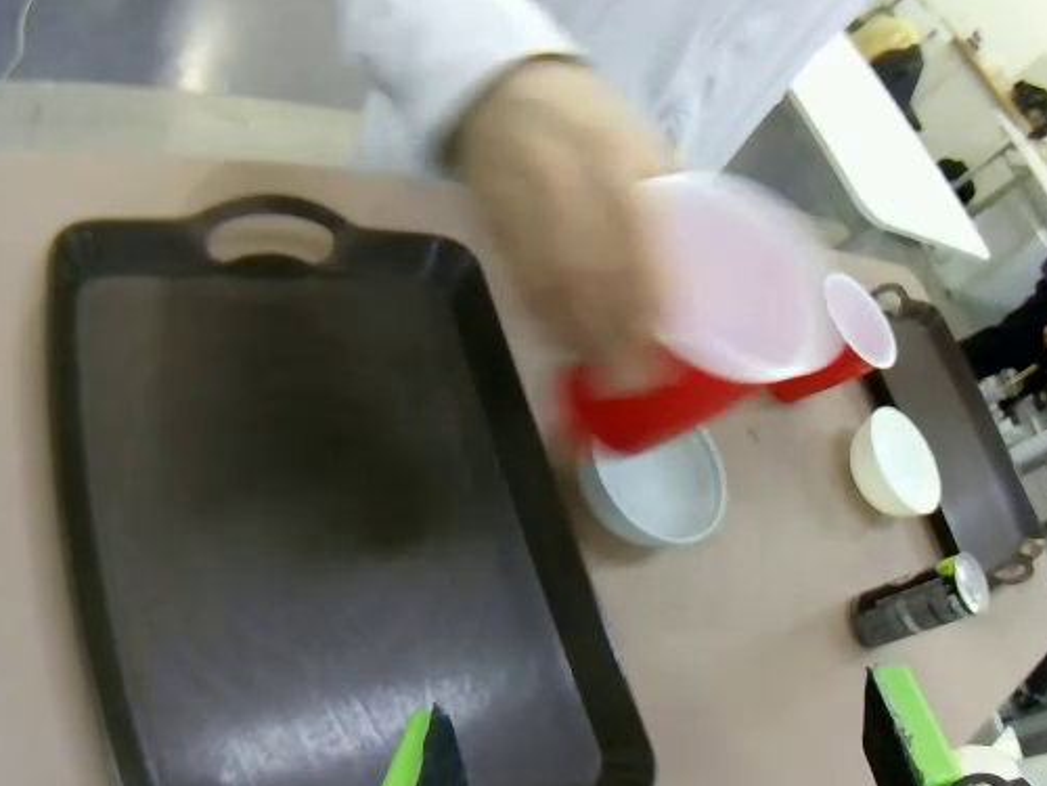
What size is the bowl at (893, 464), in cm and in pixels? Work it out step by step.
Actual size: about 10.4 cm
Edges: (869, 418), (917, 514)
Size in pixels = sqrt((917 - 869)^2 + (514 - 418)^2) = 107 px
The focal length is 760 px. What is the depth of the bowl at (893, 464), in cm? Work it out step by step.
Distance = focal length * actual size / size in pixels = 760 * 10.4 / 107 = 73.9 cm
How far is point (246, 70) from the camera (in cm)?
161.0
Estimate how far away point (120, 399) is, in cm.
33.6
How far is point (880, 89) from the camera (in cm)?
177.5
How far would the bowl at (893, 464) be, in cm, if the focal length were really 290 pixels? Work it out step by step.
Distance = focal length * actual size / size in pixels = 290 * 10.4 / 107 = 28.2 cm
